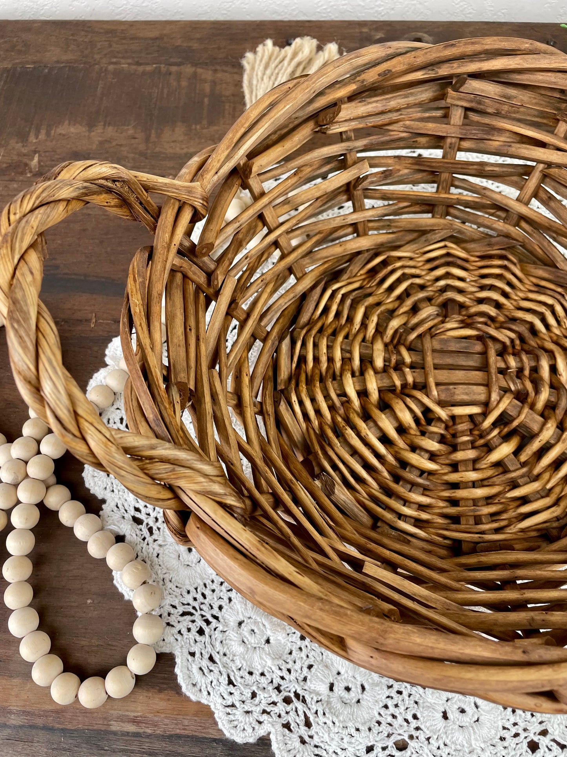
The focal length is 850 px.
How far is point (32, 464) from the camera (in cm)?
40.4
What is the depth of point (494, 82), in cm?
40.1
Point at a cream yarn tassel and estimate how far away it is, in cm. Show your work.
Position in the image: (282, 64)
Opposite edges: (243, 80), (336, 42)
Span in pixels = sqrt((336 - 243)**2 + (80 - 42)**2) = 100 px
Real span ~ 5.5 cm
Distance = focal length * real span / span in pixels = 850 * 5.5 / 100 = 46.8 cm
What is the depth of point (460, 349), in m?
0.44
